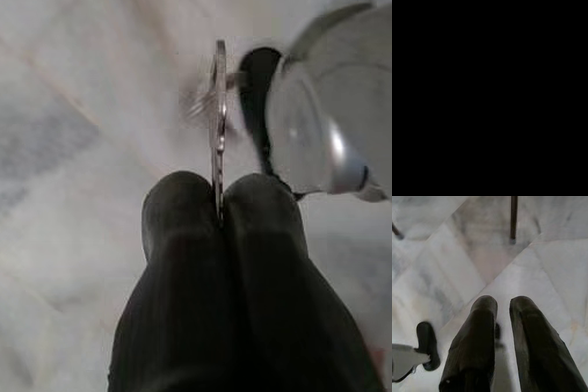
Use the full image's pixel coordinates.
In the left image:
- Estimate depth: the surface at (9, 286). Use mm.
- 670 millimetres
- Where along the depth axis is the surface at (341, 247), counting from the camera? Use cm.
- 64.0 centimetres
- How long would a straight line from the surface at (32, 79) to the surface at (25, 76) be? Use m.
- 0.010 metres
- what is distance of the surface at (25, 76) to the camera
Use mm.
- 600 millimetres
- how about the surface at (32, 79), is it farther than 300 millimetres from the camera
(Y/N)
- Y
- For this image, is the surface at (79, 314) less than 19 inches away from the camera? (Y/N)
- N
